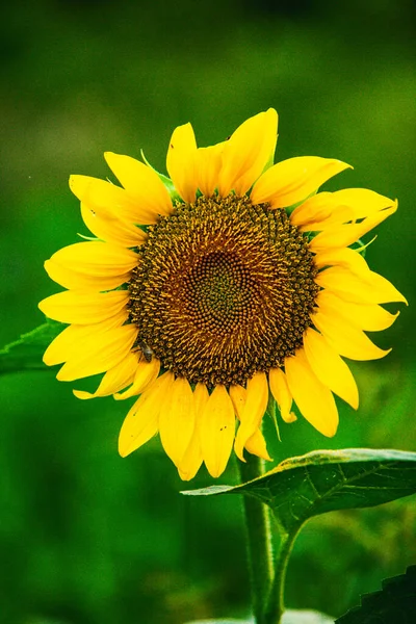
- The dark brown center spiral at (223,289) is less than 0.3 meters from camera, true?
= no
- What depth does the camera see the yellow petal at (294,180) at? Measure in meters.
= 0.62
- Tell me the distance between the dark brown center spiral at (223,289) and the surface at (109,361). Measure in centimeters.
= 6
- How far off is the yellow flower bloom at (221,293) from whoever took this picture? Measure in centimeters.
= 66
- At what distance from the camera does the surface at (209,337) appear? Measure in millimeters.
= 656
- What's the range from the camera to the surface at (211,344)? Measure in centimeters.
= 65
